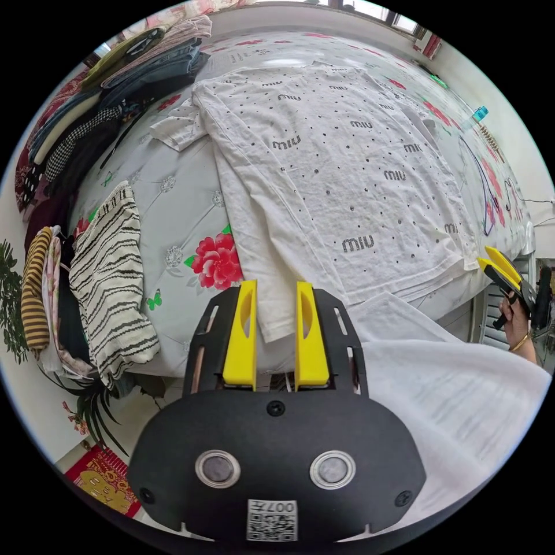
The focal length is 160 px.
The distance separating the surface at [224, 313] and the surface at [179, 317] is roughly 19.3 centimetres.
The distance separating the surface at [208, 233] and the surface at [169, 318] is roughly 15.3 centimetres.
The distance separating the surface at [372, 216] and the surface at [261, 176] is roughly 17.7 centimetres.
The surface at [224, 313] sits 9.0 centimetres from the camera.
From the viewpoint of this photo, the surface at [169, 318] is 22.8 centimetres away.
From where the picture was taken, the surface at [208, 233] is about 23.0 centimetres away.
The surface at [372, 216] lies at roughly 21.5 centimetres from the camera.
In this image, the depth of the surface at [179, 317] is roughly 22.7 centimetres.
